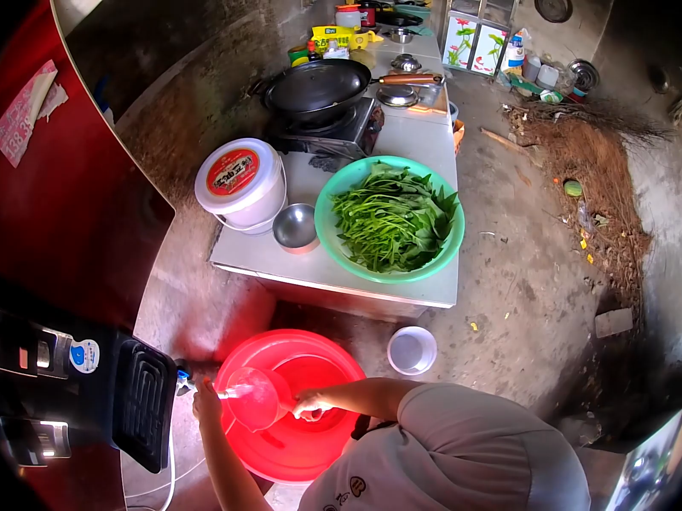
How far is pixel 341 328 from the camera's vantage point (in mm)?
1356

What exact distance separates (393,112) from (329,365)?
1.160m

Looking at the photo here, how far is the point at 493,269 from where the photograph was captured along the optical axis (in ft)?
4.581

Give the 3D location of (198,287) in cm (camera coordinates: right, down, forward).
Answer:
(-44.0, 9.9, 71.9)

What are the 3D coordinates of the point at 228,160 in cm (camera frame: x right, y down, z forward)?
(-30.1, -25.2, 61.8)

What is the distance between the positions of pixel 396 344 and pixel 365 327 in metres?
0.231

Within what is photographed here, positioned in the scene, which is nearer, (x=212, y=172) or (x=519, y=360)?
(x=212, y=172)

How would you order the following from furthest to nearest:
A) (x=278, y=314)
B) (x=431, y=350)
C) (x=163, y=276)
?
1. (x=278, y=314)
2. (x=431, y=350)
3. (x=163, y=276)

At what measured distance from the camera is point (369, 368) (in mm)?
1261

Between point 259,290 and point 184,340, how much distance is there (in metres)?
0.547

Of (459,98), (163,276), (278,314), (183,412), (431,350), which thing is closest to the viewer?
(163,276)

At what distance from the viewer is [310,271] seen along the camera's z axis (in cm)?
73.3

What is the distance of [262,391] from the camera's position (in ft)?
2.081

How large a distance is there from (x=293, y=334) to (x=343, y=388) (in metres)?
0.496

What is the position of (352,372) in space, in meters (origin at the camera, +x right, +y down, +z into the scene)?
(0.035, 0.383, 0.795)

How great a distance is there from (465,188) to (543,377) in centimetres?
140.5

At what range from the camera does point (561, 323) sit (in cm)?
119.8

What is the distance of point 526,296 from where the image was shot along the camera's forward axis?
1283 mm

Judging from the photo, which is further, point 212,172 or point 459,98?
point 459,98

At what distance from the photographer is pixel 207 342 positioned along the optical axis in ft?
2.579

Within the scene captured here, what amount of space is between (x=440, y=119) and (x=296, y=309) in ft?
3.915

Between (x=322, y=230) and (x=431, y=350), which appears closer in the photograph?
(x=322, y=230)

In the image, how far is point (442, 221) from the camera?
65.4 centimetres
